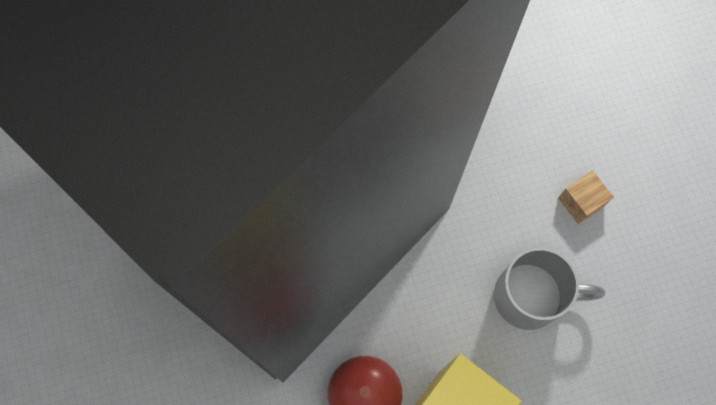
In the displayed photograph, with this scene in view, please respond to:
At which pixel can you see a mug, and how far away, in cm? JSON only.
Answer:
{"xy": [539, 288], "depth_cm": 93.8}

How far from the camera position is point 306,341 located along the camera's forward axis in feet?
2.70

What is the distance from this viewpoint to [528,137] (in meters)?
0.99

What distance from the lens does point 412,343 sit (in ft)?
3.03

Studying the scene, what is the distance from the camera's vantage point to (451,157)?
2.334 feet

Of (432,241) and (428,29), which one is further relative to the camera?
(432,241)

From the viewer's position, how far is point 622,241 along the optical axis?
95.8 centimetres

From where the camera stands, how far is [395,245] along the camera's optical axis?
83.0cm

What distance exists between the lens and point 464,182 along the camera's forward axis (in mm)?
979

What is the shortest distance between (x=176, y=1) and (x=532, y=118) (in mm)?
667

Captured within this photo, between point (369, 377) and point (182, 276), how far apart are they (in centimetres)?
50.5

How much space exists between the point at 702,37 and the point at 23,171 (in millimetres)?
856

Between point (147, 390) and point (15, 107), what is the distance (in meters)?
0.58

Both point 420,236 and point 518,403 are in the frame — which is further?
point 420,236

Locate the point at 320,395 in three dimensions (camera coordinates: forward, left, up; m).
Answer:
(0.908, 0.042, -0.214)

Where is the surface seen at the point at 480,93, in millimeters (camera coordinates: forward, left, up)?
(605, -90, 81)

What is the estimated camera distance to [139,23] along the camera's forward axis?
0.41m

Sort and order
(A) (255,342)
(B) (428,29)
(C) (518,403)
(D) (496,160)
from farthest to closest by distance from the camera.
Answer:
(D) (496,160) > (C) (518,403) > (A) (255,342) > (B) (428,29)
